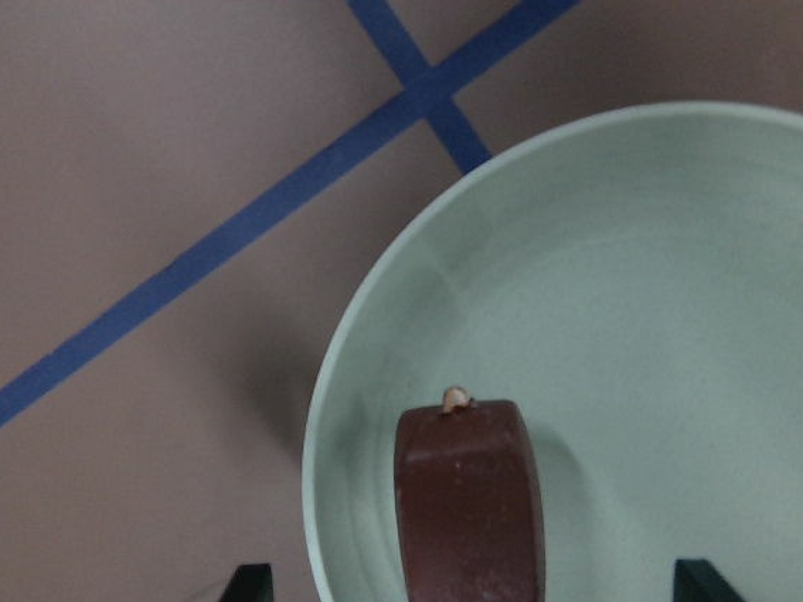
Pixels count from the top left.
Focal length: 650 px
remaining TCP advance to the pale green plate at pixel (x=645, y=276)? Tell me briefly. Around 3.5 centimetres forward.
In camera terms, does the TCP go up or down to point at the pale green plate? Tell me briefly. Up, as the camera sees it.
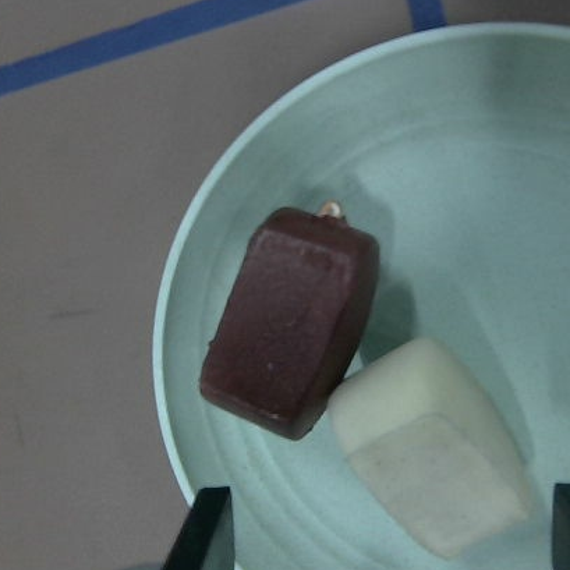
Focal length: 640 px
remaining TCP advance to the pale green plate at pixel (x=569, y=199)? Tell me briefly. Around 4.0 centimetres forward.
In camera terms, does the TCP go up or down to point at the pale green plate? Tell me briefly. Up, as the camera sees it.
